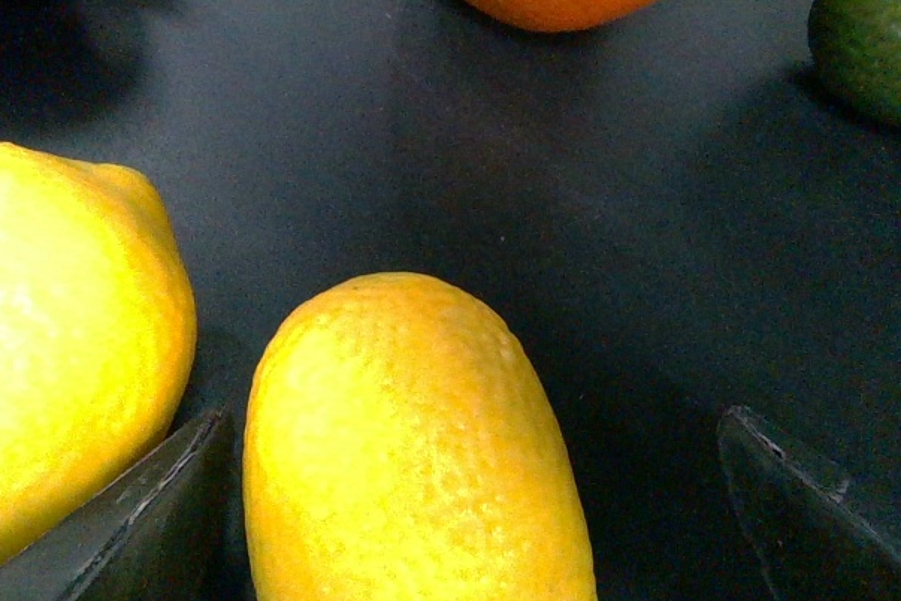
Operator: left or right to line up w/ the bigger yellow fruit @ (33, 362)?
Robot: I'd say left.
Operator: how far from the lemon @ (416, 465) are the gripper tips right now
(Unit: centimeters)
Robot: 2.6 cm, roughly.
